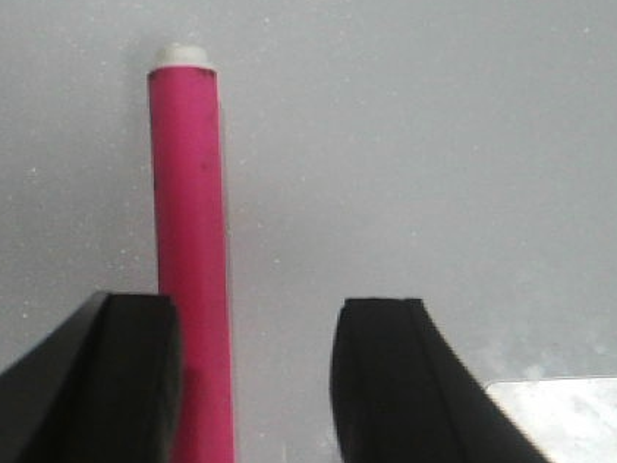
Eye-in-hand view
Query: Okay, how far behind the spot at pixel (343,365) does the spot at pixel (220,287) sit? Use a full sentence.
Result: The depth of the spot at pixel (220,287) minus the depth of the spot at pixel (343,365) comes out to 5.9 cm.
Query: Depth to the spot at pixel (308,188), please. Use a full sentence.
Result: The distance from the camera to the spot at pixel (308,188) is 17.4 cm.
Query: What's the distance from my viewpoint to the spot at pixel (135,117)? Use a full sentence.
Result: In this image, the depth of the spot at pixel (135,117) is roughly 16.9 cm.
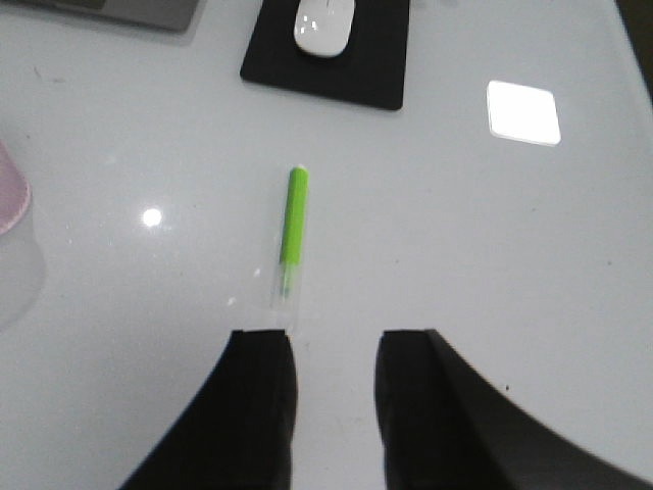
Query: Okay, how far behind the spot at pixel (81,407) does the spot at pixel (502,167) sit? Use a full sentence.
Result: The depth of the spot at pixel (502,167) minus the depth of the spot at pixel (81,407) comes out to 15.5 cm.
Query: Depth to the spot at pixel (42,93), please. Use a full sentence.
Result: The distance from the camera to the spot at pixel (42,93) is 44.4 cm.
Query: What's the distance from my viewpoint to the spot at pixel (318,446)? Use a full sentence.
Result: In this image, the depth of the spot at pixel (318,446) is roughly 33.2 cm.
